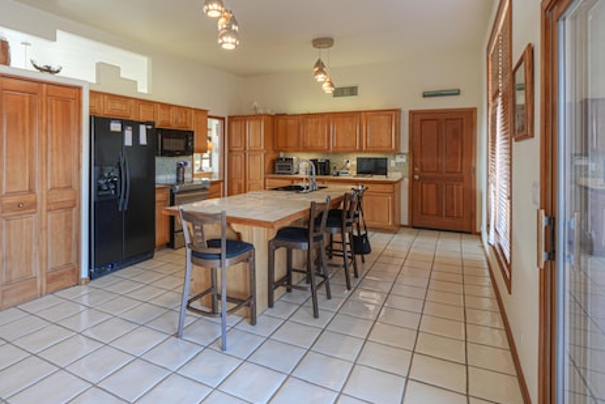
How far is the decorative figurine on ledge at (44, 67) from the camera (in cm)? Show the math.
Edges: (30, 62), (62, 69)
Real size ≈ 34.2 cm
Size in pixels = √((62 − 30)² + (69 − 62)²) = 33 px
Focal length ≈ 360 px
Distance = focal length × real size ÷ size in pixels = 360 × 34.2 ÷ 33 = 373.1 cm
